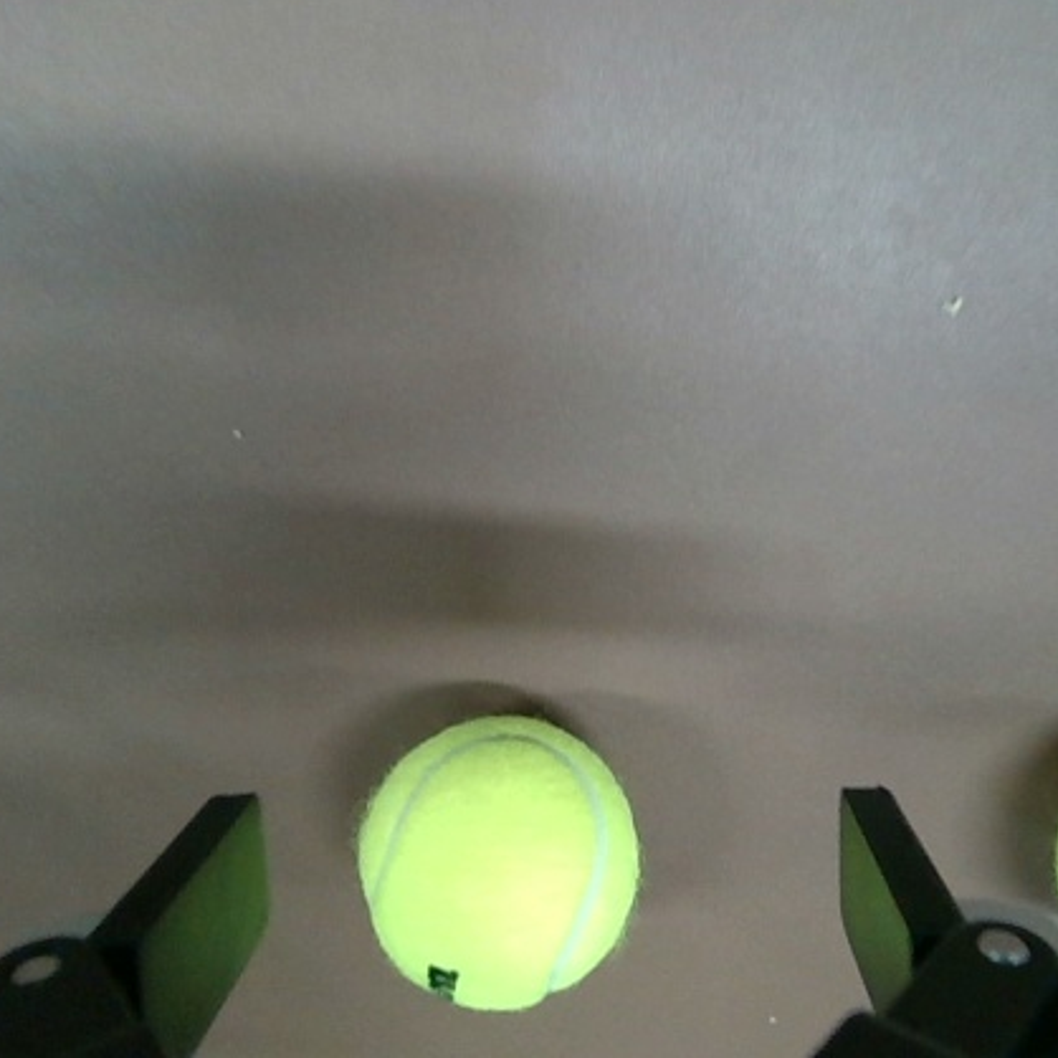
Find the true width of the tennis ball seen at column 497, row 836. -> around 2.5 inches
